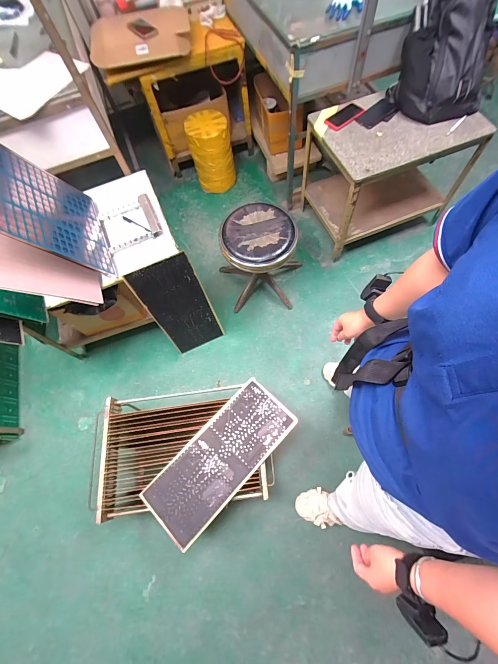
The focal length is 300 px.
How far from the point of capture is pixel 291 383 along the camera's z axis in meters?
1.294

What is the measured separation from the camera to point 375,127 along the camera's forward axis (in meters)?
1.138

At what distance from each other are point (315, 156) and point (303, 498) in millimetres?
1662

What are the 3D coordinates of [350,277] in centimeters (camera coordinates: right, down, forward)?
(51.1, -27.6, 146.4)

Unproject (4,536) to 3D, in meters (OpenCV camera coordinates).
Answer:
(-0.927, 0.775, 1.160)

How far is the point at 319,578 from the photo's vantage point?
1023 millimetres

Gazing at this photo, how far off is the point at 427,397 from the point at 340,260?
132.8 centimetres

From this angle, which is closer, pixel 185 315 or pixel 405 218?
pixel 185 315

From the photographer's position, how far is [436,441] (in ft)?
0.779

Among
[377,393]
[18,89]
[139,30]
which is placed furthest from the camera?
[139,30]

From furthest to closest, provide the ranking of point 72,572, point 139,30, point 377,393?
point 139,30, point 72,572, point 377,393

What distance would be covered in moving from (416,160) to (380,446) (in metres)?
1.138

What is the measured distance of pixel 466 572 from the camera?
13.49 inches

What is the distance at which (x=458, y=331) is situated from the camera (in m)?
0.221

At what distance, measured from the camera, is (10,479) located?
122.4cm

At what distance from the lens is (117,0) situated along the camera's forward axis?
1.357 meters

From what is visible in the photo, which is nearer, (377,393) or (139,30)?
(377,393)

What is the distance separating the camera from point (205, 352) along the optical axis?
1.386 metres

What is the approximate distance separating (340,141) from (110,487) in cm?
149.5

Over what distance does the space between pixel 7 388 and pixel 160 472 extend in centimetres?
85.3

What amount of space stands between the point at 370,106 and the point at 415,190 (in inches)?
20.70

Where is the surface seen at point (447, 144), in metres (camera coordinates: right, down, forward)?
(0.736, -0.693, 1.063)

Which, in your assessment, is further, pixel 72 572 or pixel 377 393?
pixel 72 572
